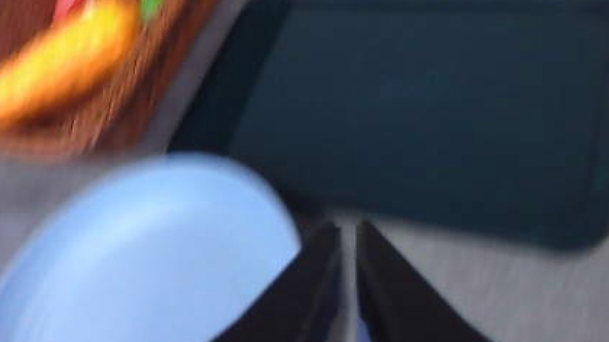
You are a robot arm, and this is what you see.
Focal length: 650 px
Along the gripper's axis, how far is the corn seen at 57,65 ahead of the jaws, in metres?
0.320 m or so.
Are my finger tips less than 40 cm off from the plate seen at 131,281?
yes
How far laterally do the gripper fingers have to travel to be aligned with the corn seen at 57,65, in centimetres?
19.7 cm left or so.
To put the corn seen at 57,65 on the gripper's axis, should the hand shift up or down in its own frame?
Go down.
